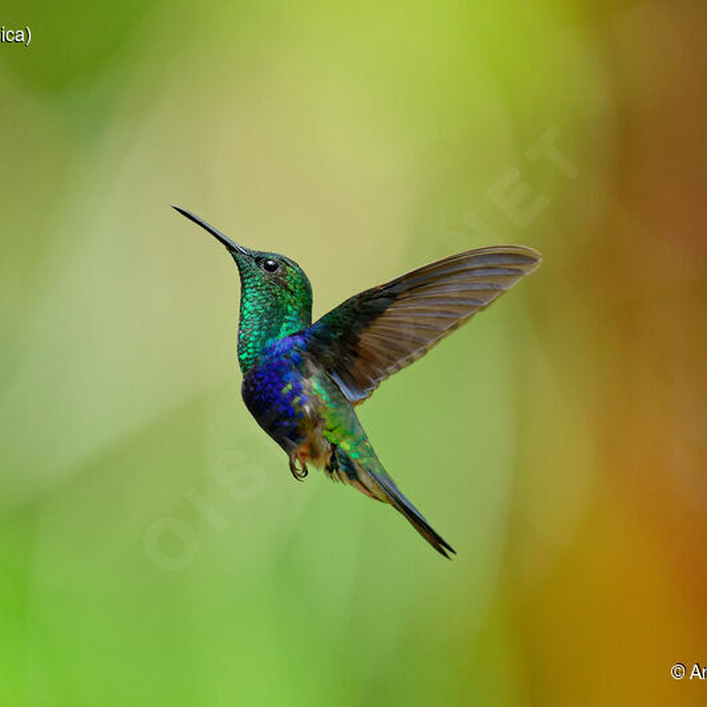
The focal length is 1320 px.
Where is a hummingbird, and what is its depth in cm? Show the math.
Location: (349, 352)
Endpoints: (254, 415), (524, 246)
Size in the image = √((524 − 254)² + (415 − 246)²) = 319 px
Actual size ≈ 7.1 cm
Depth = focal length × actual size / size in the image = 1320 × 7.1 / 319 = 29.4 cm
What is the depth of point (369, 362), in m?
0.300
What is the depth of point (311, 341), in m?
0.297
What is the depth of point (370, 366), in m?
0.300
